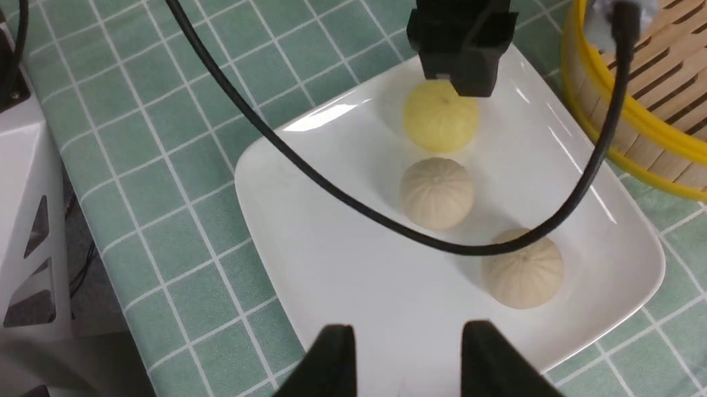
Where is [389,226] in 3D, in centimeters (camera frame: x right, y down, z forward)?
(2.5, 1.9, 41.3)

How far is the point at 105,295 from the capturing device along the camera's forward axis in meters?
0.540

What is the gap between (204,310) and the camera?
0.443m

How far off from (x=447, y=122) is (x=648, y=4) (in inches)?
8.17

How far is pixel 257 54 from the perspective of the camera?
520 millimetres

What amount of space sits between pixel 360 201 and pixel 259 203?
0.076 metres

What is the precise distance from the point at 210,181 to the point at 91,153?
10.4 cm

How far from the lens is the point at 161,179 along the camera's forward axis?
0.487 meters

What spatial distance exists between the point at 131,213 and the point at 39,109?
14.8 cm

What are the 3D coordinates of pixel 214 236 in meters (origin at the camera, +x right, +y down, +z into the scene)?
(-0.104, 0.028, 0.464)

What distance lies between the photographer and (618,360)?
0.394m

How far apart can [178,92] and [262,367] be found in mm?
240

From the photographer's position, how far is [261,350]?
1.400 ft

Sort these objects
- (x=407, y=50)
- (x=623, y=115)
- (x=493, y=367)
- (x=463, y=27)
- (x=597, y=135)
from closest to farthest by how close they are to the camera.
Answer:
1. (x=493, y=367)
2. (x=463, y=27)
3. (x=623, y=115)
4. (x=597, y=135)
5. (x=407, y=50)

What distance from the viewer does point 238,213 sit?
1.536ft

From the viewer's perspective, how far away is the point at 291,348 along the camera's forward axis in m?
0.424

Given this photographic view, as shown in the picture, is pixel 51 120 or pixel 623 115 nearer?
pixel 623 115

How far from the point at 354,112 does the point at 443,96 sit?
7.9 cm

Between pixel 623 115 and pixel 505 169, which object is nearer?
pixel 623 115

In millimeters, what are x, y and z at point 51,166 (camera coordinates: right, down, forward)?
(-265, -28, 553)

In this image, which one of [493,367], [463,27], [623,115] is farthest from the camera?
[623,115]

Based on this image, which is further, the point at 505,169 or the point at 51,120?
the point at 51,120

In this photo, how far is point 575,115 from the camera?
1.496 ft
